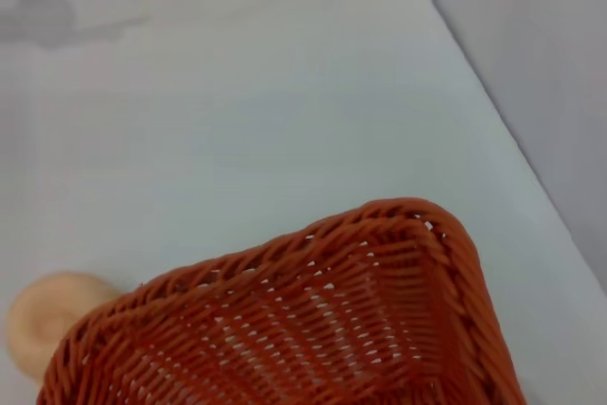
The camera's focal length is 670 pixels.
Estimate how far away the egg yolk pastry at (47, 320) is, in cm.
32.6
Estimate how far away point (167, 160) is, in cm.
45.0
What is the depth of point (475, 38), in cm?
50.7
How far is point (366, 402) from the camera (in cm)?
34.7
